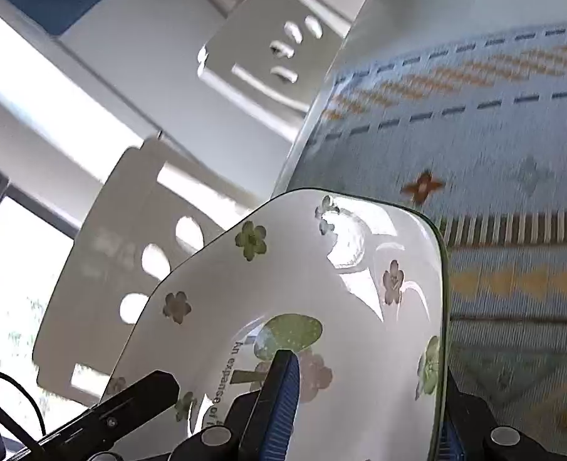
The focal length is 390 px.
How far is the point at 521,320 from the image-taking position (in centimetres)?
21.9

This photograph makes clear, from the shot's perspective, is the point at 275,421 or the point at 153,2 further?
the point at 153,2

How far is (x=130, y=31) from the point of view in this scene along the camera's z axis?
942mm

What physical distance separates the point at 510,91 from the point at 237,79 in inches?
16.59

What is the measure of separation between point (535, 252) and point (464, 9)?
0.437 metres

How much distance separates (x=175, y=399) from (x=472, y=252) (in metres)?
0.234

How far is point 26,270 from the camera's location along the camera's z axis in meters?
1.513

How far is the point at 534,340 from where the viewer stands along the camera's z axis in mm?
206

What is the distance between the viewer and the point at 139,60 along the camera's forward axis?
38.33 inches

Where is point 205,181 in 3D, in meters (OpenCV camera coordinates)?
(-0.115, -0.071, 0.551)

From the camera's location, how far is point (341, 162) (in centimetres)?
44.4

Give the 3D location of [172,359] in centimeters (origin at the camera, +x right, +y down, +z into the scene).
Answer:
(-6.6, 7.1, 20.7)

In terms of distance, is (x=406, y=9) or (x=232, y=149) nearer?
(x=406, y=9)

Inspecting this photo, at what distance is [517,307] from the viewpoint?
0.743ft

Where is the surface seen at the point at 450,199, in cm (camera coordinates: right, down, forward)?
(14.4, -2.9, 31.4)

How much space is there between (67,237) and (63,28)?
0.947 m

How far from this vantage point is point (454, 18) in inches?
18.69

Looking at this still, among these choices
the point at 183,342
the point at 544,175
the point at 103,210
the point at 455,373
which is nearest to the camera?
the point at 183,342

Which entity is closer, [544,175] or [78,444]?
[78,444]

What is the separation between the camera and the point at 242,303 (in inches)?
8.20

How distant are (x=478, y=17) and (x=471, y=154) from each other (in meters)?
0.281

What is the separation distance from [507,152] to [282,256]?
9.36 inches

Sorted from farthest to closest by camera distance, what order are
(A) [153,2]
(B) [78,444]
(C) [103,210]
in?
1. (A) [153,2]
2. (C) [103,210]
3. (B) [78,444]
